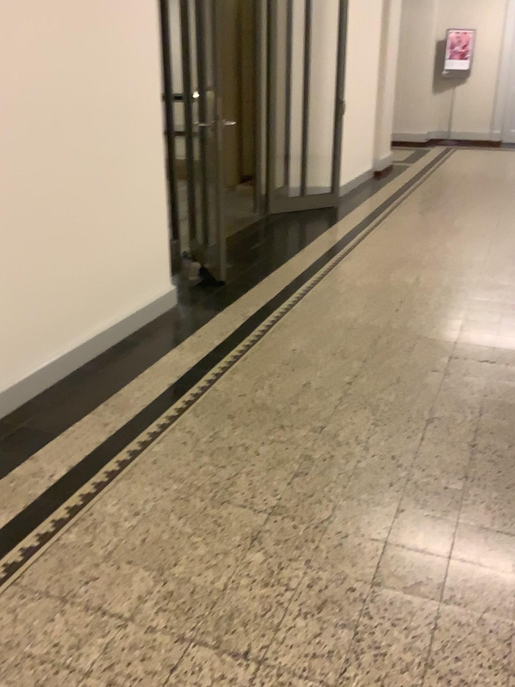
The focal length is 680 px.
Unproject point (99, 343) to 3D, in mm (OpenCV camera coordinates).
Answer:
(-842, 3, 3650)

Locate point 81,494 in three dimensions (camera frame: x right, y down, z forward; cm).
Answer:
(-64, 54, 246)

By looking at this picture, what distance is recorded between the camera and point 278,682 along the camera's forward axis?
171 centimetres

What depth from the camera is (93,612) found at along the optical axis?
6.32 ft

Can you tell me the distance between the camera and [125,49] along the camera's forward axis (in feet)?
11.4

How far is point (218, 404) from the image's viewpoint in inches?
123

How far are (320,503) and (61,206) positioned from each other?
6.03ft

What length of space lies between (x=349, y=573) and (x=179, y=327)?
218 cm

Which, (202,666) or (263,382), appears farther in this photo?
(263,382)

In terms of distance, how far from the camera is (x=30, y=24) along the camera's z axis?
282 cm

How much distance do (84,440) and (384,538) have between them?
51.0 inches

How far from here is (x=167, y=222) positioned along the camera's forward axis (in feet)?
13.8

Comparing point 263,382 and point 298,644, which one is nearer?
point 298,644

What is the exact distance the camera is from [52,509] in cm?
236

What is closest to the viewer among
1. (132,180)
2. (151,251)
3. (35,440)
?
(35,440)

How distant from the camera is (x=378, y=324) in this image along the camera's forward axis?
3.98 metres

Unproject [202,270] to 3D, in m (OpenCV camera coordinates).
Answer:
(-0.38, -0.50, 4.67)

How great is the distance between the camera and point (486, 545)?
220 centimetres

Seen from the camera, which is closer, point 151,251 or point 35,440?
point 35,440

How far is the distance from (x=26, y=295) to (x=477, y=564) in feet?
7.07

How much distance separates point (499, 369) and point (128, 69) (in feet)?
7.96

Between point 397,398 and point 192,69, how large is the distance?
235 cm

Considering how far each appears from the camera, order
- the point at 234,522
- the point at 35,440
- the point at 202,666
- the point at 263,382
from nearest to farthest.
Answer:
the point at 202,666 < the point at 234,522 < the point at 35,440 < the point at 263,382
